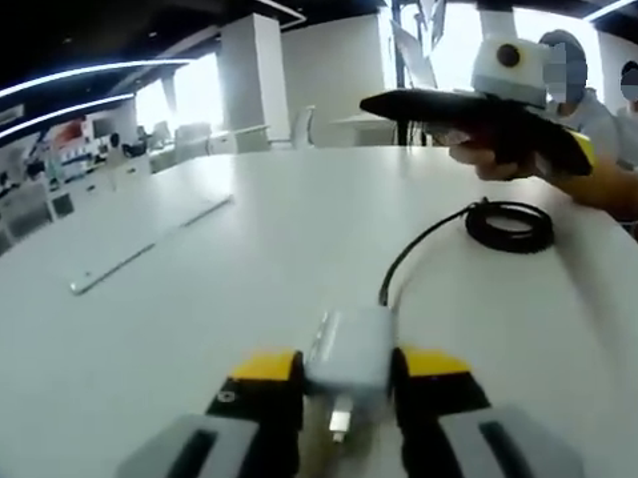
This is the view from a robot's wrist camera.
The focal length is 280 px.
Query: At which pixel can you see a white table, and how far away, in m?
Result: (176, 341), 0.17 m
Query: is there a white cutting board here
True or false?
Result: false
Query: Find the white charger adapter. Give the pixel, then the depth in m.
Result: (349, 348), 0.10 m
Query: Which is at a greater distance from the camera, the point at (520, 266) or the point at (346, 21)? Answer in a sentence.
Result: Looking at the point at (520, 266) and the point at (346, 21), the one further back is the point at (346, 21).
Query: Give the pixel coordinates of a thin white strip.
Result: (149, 245)
